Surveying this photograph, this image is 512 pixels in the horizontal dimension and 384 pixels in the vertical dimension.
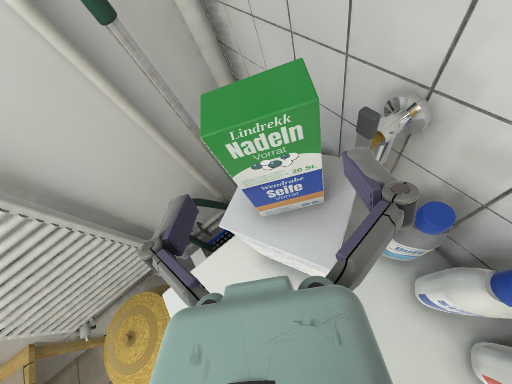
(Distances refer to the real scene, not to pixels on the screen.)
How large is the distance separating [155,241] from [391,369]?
1.428 ft

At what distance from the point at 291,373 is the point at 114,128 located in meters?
0.743

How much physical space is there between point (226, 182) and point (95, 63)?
661mm

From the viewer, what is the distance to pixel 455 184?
27.1 centimetres

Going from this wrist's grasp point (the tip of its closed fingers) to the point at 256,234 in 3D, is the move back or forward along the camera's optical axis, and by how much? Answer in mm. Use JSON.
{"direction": "forward", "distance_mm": 143}

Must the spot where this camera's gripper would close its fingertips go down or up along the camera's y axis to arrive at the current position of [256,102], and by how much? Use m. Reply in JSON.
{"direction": "up", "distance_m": 0.054}

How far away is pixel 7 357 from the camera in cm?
101.4

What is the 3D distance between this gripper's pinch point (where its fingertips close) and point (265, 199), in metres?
0.108

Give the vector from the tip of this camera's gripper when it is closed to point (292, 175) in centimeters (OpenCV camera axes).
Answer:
(2.9, -1.0, 7.1)

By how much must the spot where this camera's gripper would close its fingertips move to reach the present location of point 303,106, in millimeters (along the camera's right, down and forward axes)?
(25, -47, 3)

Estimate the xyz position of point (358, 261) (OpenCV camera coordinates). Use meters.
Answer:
(0.032, 0.022, 0.068)

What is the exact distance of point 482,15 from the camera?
0.156 meters

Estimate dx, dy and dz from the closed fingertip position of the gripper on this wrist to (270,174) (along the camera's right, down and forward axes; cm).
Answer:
(0.9, -1.1, 6.5)

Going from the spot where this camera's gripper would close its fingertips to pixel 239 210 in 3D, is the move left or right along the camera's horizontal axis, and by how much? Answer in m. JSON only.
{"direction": "left", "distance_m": 0.027}

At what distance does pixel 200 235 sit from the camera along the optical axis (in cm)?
119.8

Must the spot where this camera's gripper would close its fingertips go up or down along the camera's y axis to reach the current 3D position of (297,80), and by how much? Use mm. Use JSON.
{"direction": "up", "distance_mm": 68}

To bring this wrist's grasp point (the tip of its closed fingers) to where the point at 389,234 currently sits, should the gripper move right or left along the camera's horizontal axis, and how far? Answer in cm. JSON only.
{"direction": "right", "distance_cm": 4.2}

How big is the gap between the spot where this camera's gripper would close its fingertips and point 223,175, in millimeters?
909

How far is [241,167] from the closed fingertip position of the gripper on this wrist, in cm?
5.5

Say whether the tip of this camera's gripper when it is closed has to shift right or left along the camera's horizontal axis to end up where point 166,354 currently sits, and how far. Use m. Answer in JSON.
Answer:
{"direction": "left", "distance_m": 0.027}
